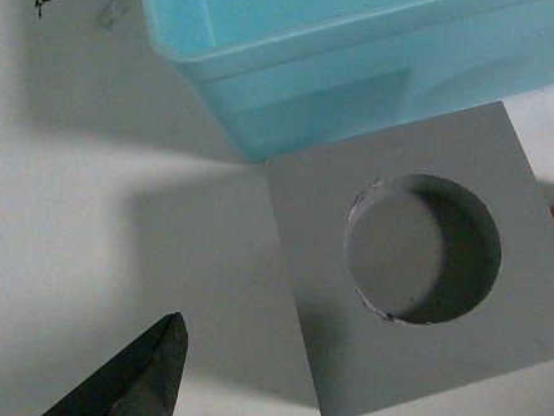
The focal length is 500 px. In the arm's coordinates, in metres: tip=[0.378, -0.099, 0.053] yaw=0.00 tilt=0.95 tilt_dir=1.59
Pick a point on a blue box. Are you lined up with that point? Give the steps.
Blue box: pixel (335, 21)
Going straight down, the gripper lands at: (363, 358)
Gap right in the image ~ -0.010 m
Gap up in the image ~ 0.101 m
Image right, in the arm's axes = (cos(yaw), sin(yaw)) = (cos(0.00), sin(0.00)) = (1.000, 0.000)
Image up, in the arm's axes = (-sin(yaw), cos(yaw)) = (0.000, 1.000)
Move = gap right * image right + gap up * image up = -0.010 * (1.000, 0.000) + 0.101 * (0.000, 1.000) = (-0.010, 0.101) m
Goal = tip + move = (0.378, -0.099) + (-0.010, 0.101) = (0.368, 0.002) m
Length of the move = sqrt((-0.010)**2 + 0.101**2) = 0.101 m
Lined up (within 0.02 m)? 0.101 >= 0.02, so no
